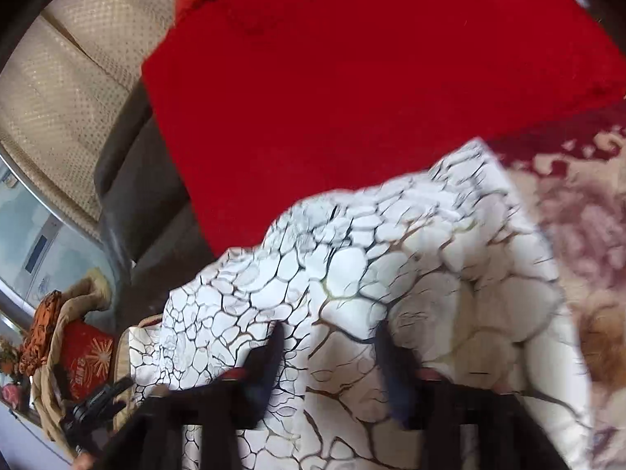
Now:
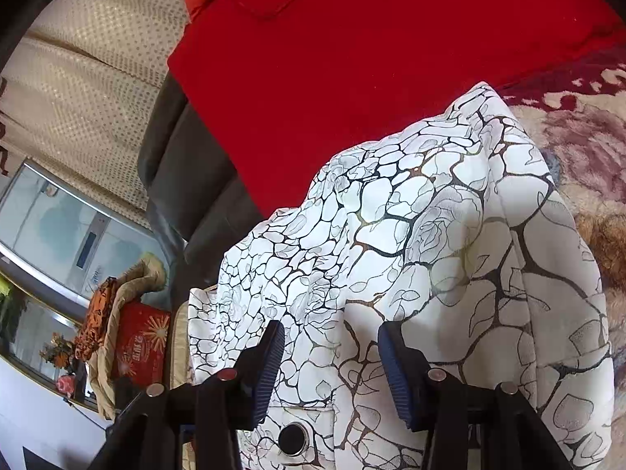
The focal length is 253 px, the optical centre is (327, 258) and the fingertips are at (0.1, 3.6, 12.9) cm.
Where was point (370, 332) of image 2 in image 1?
[337, 429]
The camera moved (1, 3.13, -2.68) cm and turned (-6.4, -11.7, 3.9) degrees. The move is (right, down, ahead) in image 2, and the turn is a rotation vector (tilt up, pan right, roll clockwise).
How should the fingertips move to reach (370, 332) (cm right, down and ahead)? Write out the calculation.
Match in image 1: (337, 429)
Lens distortion: too large to triangulate
Estimated depth ~ 14.3 cm
Right of the camera ~ 2.5 cm
Down from the camera ~ 4.4 cm
From the fingertips = (right, down, depth) - fingertips = (2.5, 4.4, 14.3) - (0.1, 3.6, 12.9) = (2.4, 0.8, 1.4) cm
Between the fingers? maybe
